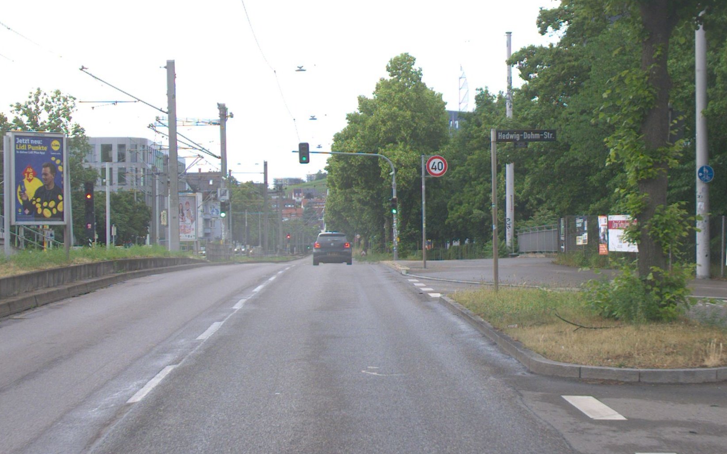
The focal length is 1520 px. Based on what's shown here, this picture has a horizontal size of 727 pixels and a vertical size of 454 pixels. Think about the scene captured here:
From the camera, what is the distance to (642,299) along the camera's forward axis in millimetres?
16056

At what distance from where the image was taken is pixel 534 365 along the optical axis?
14.5 meters

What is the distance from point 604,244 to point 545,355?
33549 mm

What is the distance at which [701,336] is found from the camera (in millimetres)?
14872

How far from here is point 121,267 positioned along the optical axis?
34782mm

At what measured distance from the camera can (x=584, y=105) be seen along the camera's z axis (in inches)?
1586

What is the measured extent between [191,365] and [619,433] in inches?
217

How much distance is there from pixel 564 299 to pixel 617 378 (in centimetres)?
837

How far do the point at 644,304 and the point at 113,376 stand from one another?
18.6 ft

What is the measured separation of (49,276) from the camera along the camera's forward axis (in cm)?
2659

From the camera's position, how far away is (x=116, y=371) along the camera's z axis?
1418 centimetres

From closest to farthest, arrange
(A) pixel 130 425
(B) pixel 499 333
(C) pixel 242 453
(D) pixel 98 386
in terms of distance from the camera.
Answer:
(C) pixel 242 453 → (A) pixel 130 425 → (D) pixel 98 386 → (B) pixel 499 333

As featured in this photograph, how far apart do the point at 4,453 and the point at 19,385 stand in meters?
3.67

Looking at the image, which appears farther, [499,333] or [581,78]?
[581,78]

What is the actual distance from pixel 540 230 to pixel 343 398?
5904 centimetres

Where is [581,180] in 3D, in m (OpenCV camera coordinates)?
(6.88, -1.45, 48.04)

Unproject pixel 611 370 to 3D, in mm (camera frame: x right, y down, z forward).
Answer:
(2143, 1233, 13166)

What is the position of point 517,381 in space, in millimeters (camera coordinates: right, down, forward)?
(1326, 1318, 13115)

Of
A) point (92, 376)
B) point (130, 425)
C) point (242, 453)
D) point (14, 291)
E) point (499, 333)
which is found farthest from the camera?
point (14, 291)

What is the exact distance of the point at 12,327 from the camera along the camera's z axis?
19817 millimetres

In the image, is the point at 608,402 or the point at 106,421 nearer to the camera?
the point at 106,421

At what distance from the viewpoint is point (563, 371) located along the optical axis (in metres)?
13.5

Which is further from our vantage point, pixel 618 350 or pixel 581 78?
pixel 581 78
